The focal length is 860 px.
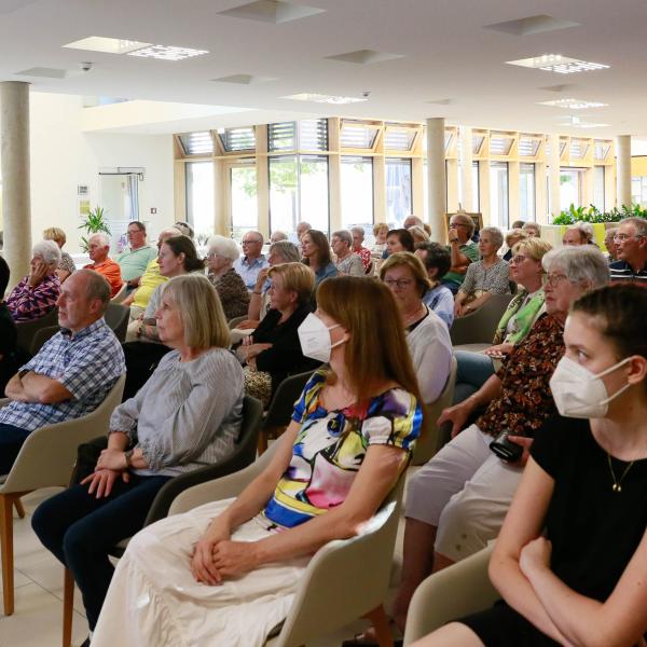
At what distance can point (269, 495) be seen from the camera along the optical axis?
2520 mm

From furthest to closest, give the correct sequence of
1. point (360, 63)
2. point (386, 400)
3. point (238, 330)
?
point (360, 63), point (238, 330), point (386, 400)

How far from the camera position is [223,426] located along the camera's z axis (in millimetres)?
3039

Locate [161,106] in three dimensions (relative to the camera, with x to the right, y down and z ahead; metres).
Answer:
(-3.07, -4.11, 16.34)

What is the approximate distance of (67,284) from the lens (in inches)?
147

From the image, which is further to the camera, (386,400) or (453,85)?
(453,85)

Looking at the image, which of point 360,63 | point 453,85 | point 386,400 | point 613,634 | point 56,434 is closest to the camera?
point 613,634

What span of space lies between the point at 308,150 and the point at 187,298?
15197mm

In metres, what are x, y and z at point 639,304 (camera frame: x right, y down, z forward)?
(0.65, -0.04, 1.77)

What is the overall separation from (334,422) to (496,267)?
16.5ft

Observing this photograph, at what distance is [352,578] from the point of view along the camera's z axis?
219cm

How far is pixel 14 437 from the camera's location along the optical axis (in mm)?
3572

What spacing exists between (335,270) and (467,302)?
1204 mm

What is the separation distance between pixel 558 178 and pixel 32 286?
68.1ft

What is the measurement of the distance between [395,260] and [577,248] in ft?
2.99

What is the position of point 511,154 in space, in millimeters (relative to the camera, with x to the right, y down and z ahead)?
(5052, -4531, 23219)

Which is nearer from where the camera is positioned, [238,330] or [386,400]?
[386,400]

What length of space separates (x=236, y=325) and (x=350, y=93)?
7.27m

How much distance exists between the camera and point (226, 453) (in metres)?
3.02

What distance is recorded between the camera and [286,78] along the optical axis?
426 inches

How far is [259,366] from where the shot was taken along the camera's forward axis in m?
4.50

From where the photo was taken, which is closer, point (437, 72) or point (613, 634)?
point (613, 634)

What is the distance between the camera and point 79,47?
343 inches
